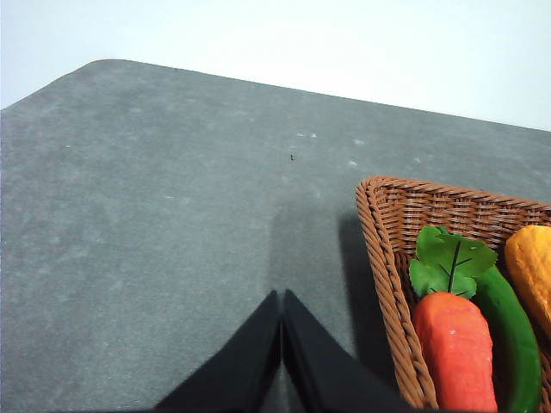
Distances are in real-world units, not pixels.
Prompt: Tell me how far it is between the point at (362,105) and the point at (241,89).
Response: Around 22.1 centimetres

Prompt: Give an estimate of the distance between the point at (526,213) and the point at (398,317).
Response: Around 20.9 centimetres

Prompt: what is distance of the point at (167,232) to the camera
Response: Around 32.9 centimetres

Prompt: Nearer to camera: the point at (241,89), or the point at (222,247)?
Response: The point at (222,247)

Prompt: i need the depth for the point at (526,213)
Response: Around 33.8 centimetres

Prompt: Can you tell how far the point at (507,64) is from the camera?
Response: Around 70.5 centimetres

